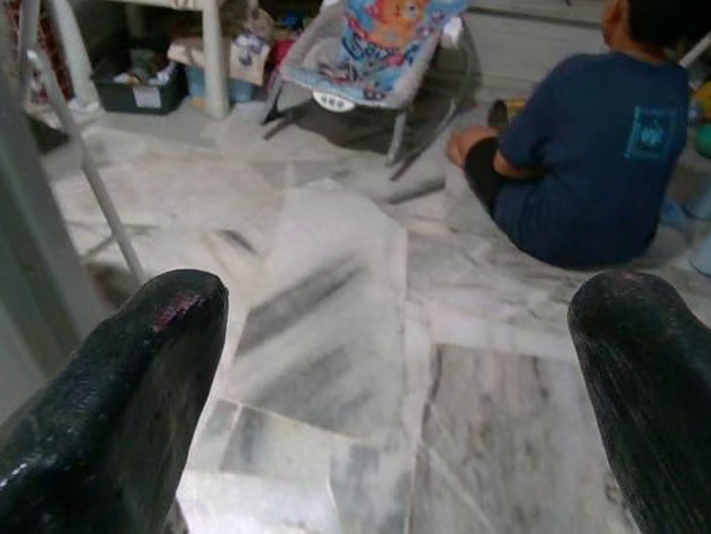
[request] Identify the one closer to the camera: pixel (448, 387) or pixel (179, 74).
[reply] Pixel (448, 387)
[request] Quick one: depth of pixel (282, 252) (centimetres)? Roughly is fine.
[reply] 121 cm
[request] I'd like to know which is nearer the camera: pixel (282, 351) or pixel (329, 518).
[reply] Pixel (329, 518)
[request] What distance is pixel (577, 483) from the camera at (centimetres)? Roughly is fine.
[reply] 88 cm
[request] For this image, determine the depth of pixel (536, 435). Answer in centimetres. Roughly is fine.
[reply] 94 cm
